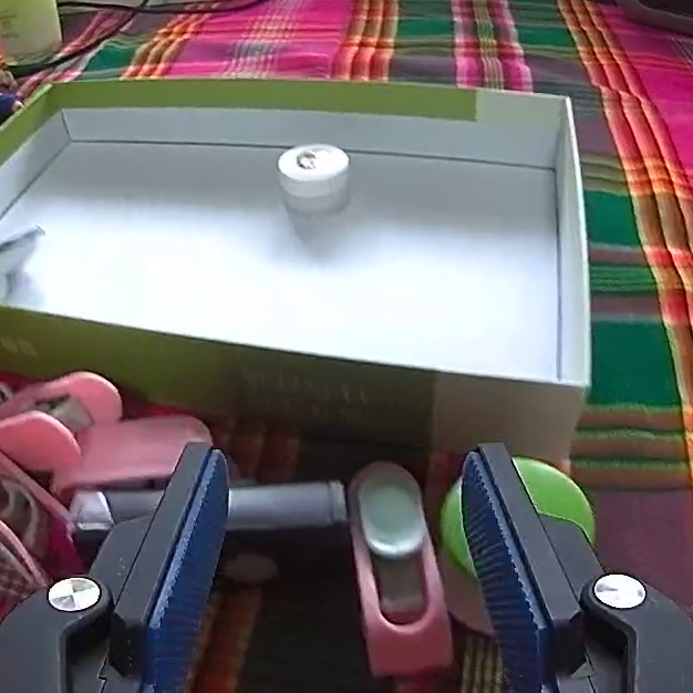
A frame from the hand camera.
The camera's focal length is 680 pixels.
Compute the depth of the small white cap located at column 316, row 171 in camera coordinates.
About 25.3 centimeters.
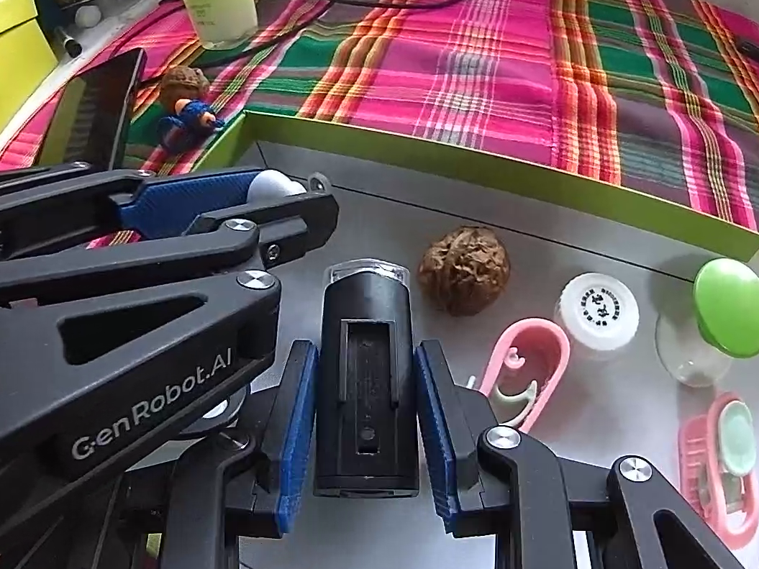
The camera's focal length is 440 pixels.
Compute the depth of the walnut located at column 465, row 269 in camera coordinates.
About 12.6 centimeters.
